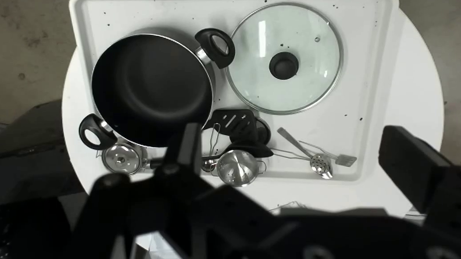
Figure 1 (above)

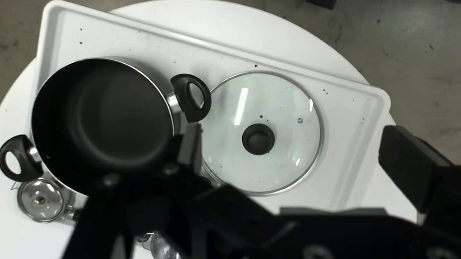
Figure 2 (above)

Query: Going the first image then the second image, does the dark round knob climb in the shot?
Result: no
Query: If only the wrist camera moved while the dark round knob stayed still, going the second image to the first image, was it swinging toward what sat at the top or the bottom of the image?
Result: the bottom
